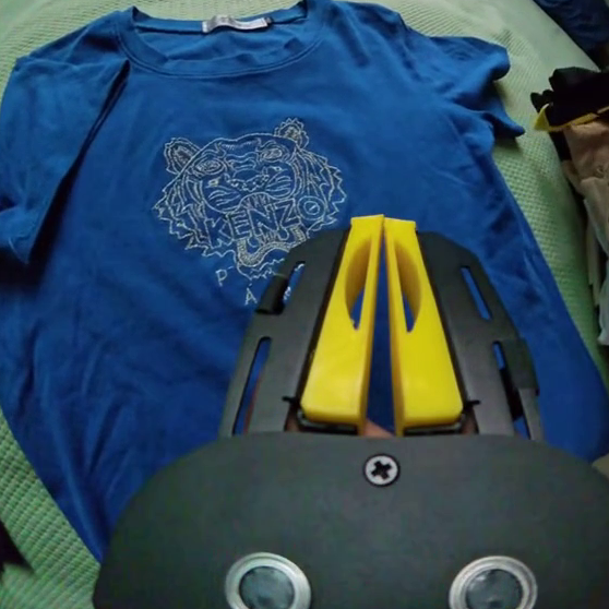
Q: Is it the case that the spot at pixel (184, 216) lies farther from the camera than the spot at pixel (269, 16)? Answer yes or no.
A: No.
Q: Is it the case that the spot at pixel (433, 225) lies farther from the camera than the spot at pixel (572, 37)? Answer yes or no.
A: No.
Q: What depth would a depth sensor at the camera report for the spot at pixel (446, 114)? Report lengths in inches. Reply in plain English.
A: The spot at pixel (446, 114) is at a depth of 13.3 inches.
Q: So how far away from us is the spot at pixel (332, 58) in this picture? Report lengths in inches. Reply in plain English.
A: The distance from the camera to the spot at pixel (332, 58) is 12.9 inches.
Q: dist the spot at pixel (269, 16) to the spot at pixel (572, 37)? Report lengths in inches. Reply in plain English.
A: Taking depth into account, the spot at pixel (269, 16) and the spot at pixel (572, 37) are 57.1 inches apart.
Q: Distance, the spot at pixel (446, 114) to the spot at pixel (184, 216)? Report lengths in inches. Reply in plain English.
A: The distance separating the spot at pixel (446, 114) and the spot at pixel (184, 216) is roughly 14.3 inches.
